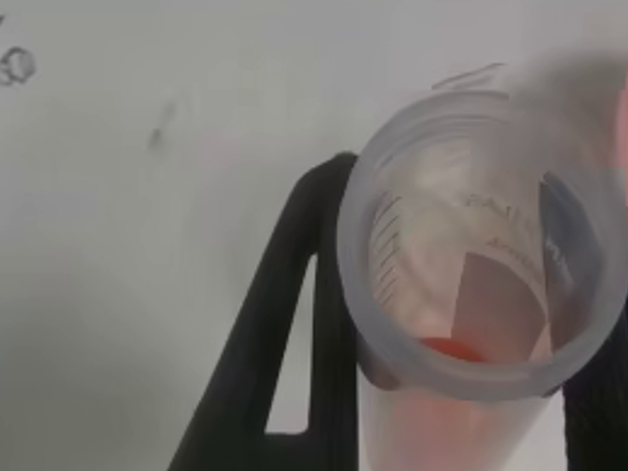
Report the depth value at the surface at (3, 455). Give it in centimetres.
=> 28.7 cm.
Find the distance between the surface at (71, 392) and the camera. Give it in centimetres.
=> 29.6 cm.
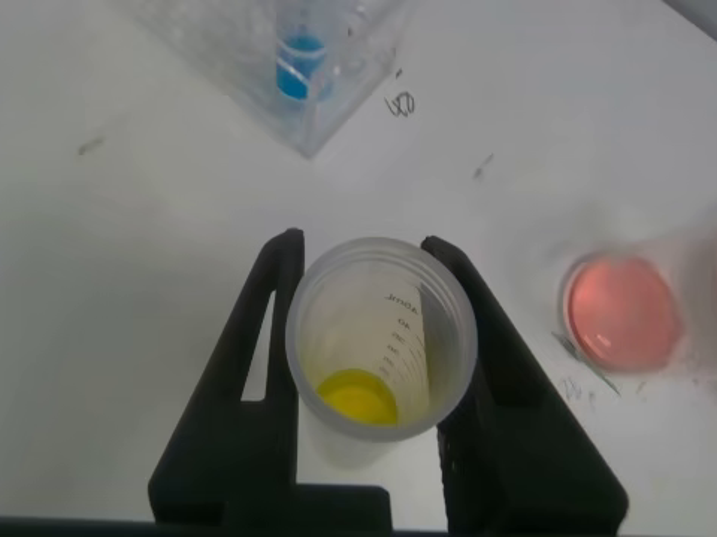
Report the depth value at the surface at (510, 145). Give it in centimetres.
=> 31.0 cm.
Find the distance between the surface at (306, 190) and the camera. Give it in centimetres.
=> 28.1 cm.
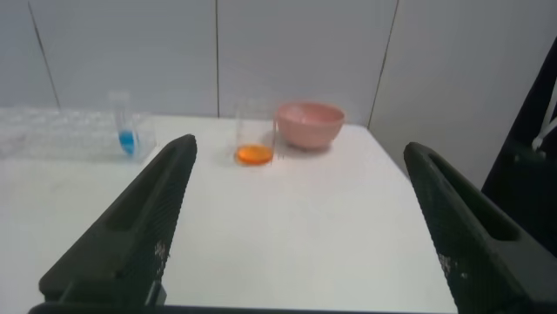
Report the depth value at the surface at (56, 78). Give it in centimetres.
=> 67.7 cm.
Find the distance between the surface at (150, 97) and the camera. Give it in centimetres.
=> 70.9 cm.
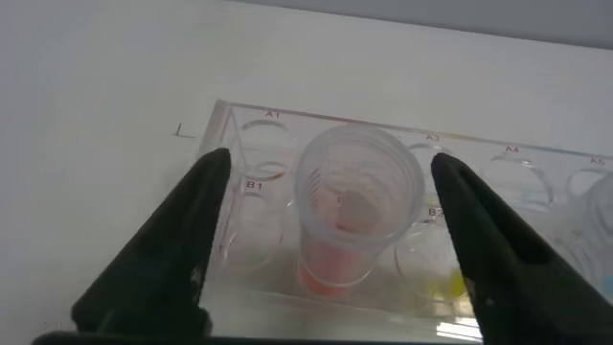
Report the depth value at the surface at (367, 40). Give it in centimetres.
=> 27.1 cm.
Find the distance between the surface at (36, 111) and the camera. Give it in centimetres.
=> 22.3 cm.
